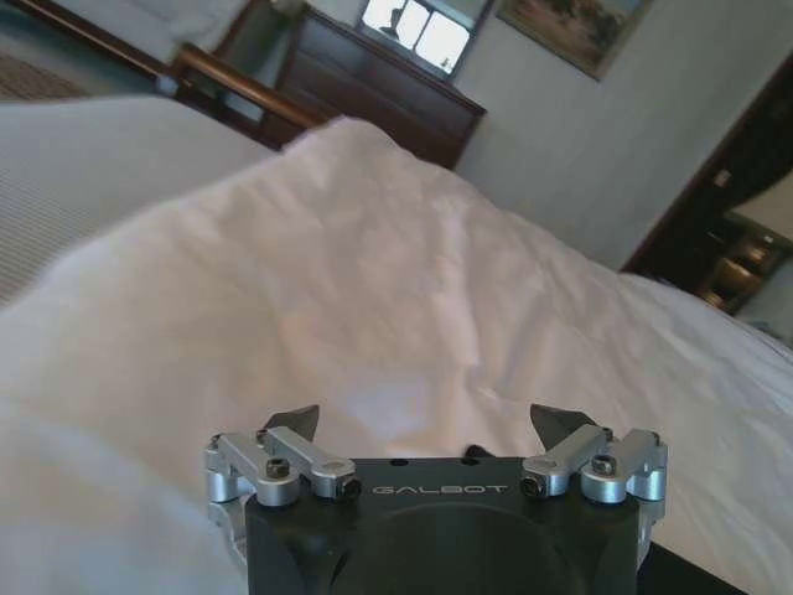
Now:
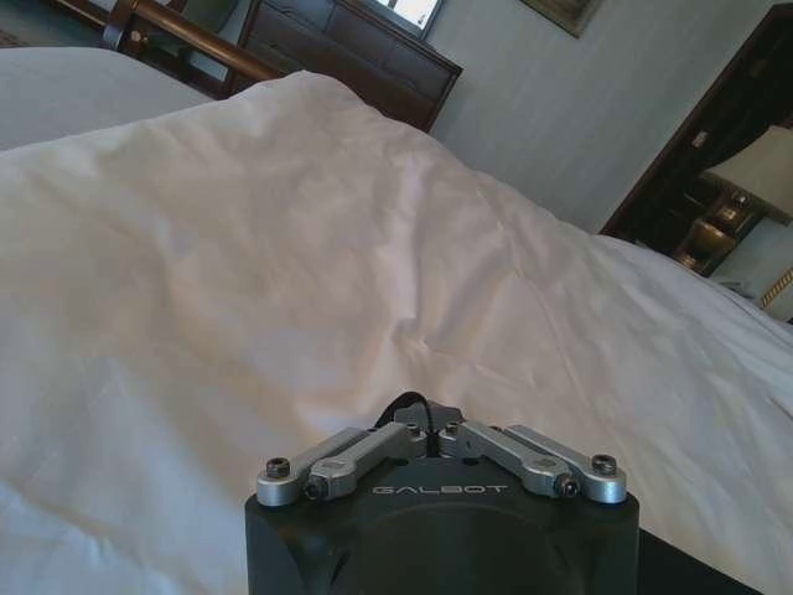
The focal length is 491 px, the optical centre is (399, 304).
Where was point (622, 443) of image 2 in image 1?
[678, 489]
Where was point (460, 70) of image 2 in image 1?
[484, 111]
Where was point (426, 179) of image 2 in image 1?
[467, 223]
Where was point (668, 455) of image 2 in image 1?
[722, 502]
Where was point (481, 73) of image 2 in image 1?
[504, 113]
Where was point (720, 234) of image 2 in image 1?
[747, 274]
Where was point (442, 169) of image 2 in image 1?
[479, 212]
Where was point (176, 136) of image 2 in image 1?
[262, 194]
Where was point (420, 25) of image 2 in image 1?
[445, 69]
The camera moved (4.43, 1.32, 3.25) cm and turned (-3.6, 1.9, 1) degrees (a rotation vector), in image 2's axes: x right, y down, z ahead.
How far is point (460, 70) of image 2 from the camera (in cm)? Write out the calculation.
In image 1: (484, 111)
Lens distortion: small
Without the rotation = (484, 111) rotated by (3.6, -1.9, -1) degrees = (466, 74)
Disparity in x = 466 - 460 = 6 px, too small to triangulate
Depth by eye ~ 271.1 cm
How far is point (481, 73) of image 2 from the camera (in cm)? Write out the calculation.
In image 1: (504, 113)
Lens distortion: small
Without the rotation = (504, 113) rotated by (3.6, -1.9, -1) degrees = (486, 76)
Disparity in x = 486 - 481 = 5 px, too small to triangulate
Depth by eye ~ 316.1 cm
